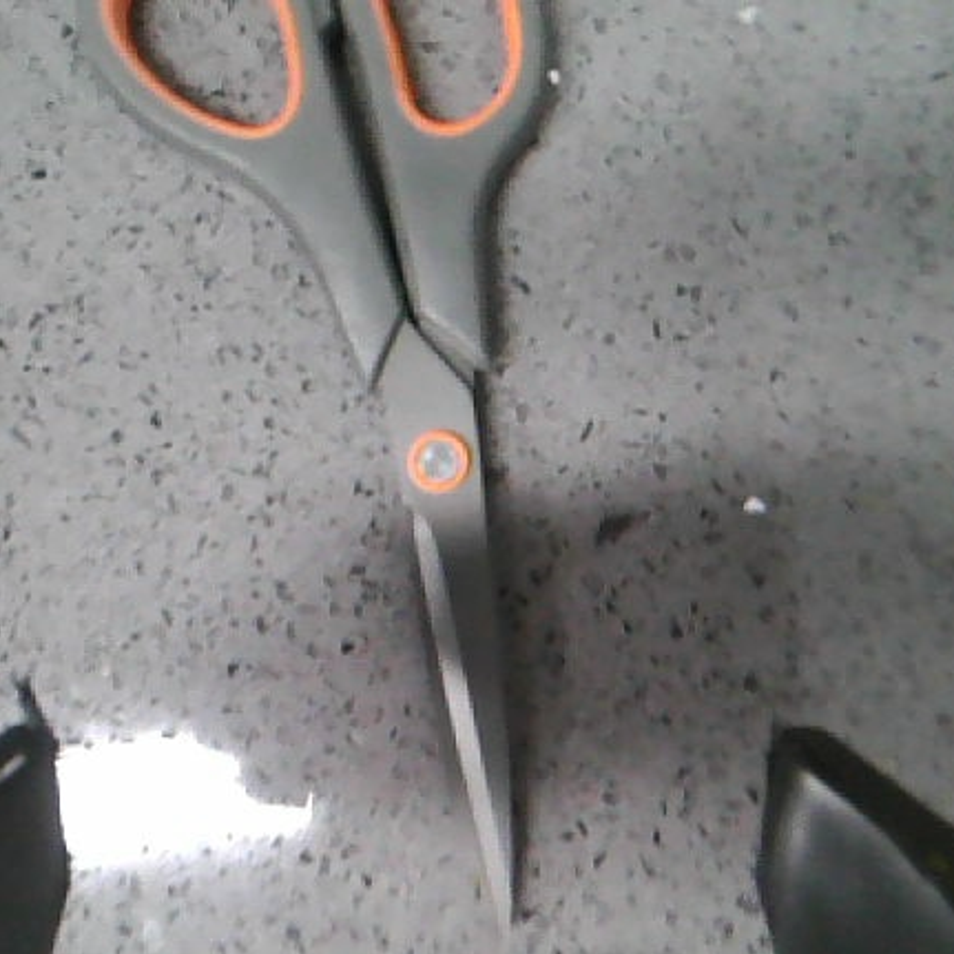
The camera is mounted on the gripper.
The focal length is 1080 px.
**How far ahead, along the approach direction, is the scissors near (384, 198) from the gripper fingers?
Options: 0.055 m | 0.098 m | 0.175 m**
0.098 m

